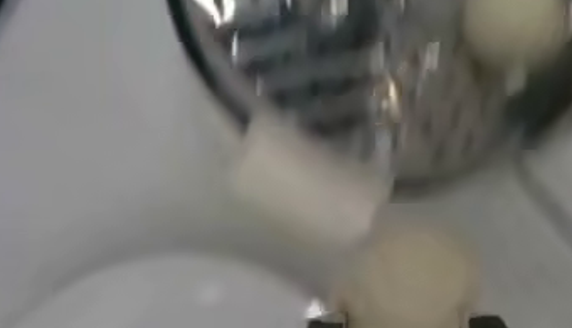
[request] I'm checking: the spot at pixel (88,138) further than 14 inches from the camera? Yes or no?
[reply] yes
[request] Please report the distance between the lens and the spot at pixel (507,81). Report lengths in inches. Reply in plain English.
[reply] It's about 14.9 inches away.
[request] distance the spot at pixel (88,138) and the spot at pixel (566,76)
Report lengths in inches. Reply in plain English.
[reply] About 14.7 inches.
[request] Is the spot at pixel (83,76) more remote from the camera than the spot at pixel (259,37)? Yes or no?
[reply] yes
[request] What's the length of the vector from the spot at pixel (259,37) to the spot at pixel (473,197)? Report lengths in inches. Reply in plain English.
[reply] About 11.0 inches, straight-line.
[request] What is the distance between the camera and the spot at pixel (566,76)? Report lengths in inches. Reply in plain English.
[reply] Estimated at 13.8 inches.
